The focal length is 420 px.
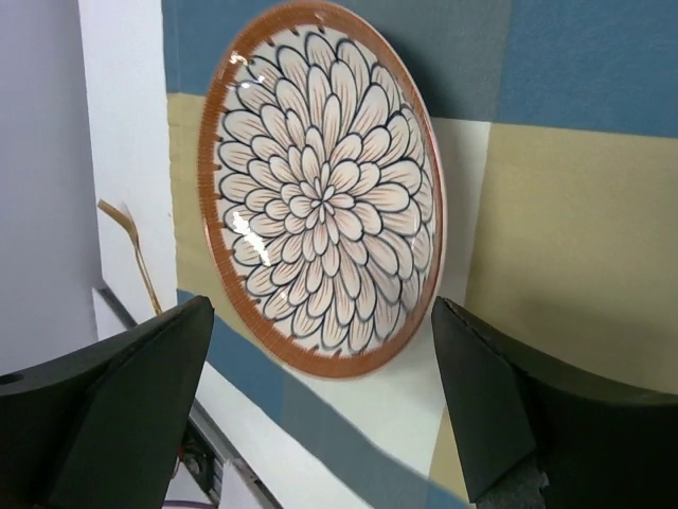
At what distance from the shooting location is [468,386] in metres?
0.111

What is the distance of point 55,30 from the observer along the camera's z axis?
0.546m

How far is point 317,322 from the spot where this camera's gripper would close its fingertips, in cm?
12.4

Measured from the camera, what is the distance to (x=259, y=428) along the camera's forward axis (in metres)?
0.390

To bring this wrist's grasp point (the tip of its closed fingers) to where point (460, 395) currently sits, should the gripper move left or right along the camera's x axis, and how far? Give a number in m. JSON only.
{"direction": "right", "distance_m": 0.041}

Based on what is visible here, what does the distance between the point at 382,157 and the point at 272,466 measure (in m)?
0.311

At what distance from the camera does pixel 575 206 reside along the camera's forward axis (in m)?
0.160

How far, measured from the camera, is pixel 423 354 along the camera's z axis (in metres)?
0.228

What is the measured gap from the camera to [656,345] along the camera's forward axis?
0.493ft

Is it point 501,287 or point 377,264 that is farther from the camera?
point 377,264

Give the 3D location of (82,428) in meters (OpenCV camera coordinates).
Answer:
(-0.047, 0.031, 0.075)

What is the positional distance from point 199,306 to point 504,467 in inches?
3.90

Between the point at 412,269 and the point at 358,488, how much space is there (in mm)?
179

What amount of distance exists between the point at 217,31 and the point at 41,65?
40.4 cm

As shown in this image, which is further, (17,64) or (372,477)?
(17,64)

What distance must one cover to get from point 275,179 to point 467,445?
8.50 inches

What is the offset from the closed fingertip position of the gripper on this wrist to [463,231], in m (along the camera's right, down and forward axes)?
(0.065, -0.030, 0.047)

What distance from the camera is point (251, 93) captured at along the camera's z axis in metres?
0.263

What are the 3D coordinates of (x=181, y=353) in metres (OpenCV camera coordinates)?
(-0.046, 0.027, 0.121)

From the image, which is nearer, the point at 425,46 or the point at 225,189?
the point at 425,46

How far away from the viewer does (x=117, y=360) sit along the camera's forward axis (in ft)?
0.289

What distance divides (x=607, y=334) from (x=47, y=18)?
27.78 inches

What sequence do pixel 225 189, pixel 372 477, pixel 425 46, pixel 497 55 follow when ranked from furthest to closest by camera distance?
pixel 225 189 > pixel 372 477 > pixel 425 46 > pixel 497 55

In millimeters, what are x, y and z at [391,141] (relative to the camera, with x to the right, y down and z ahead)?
(26, -60, 209)

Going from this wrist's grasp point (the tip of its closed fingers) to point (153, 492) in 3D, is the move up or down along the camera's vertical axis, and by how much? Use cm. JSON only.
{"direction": "down", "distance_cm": 4.2}

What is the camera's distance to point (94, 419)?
0.259 feet

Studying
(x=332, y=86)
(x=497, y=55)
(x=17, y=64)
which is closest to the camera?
(x=497, y=55)
